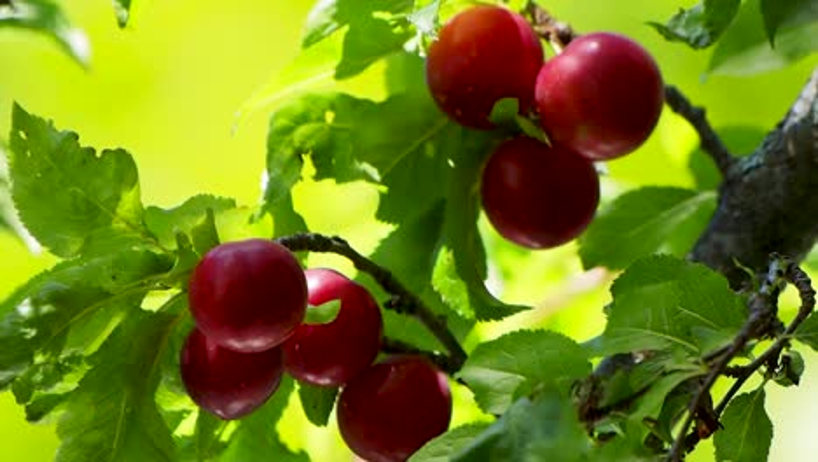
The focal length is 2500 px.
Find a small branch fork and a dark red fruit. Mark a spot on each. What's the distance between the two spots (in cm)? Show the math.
Small branch fork: at (394, 303), depth ≈ 61.7 cm
Dark red fruit: at (600, 95), depth ≈ 60.9 cm
Offset in the image plane ≈ 7.2 cm
Depth offset = 61.7 - 60.9 = 0.8 cm
Total distance = √(offset in the image plane² + depth offset²) = √(7.2² + 0.8²) = 7.2 cm
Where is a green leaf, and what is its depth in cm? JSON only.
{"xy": [74, 184], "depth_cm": 57.7}
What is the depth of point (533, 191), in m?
0.61
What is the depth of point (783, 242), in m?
0.68
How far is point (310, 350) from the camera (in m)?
0.59
